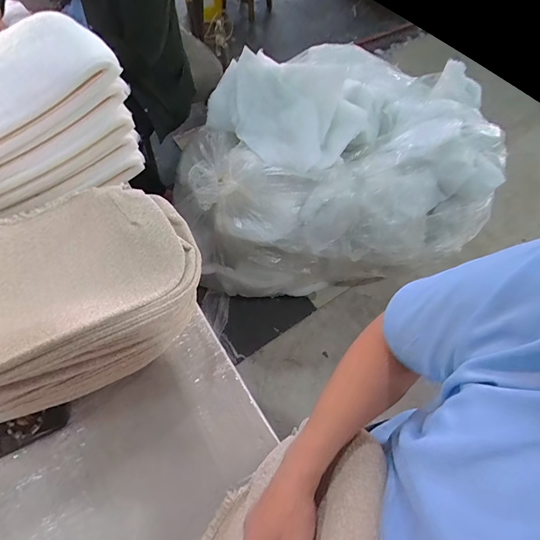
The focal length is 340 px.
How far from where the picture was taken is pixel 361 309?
1.45 m

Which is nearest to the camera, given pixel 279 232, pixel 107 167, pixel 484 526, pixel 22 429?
pixel 484 526

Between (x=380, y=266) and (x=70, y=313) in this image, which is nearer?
(x=70, y=313)

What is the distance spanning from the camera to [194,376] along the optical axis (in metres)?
0.64

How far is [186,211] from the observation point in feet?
4.86

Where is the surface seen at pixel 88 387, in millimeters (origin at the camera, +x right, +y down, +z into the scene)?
(-303, 197, 572)

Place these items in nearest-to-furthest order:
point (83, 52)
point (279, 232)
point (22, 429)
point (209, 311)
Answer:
point (22, 429), point (83, 52), point (279, 232), point (209, 311)

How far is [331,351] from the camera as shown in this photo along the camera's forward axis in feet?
4.63

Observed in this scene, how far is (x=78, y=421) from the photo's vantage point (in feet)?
1.91

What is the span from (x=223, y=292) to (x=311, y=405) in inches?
22.77

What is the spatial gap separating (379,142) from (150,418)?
1134mm

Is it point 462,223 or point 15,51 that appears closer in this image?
point 15,51

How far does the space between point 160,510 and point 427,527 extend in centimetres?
43.6

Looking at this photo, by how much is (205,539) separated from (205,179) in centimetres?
97.1

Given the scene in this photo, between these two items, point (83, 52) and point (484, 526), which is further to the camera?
point (83, 52)

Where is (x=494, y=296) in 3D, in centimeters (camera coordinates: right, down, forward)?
(16.2, 1.9, 24.8)

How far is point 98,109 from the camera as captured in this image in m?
0.68

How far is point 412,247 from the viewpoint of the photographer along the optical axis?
1156mm

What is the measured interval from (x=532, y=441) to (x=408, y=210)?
99.6 cm

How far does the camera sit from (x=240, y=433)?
23.53 inches

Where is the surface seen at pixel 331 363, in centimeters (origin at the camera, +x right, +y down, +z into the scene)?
(25.0, 38.3, 139.9)

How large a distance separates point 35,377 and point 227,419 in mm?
307

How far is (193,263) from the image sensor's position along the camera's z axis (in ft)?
1.88
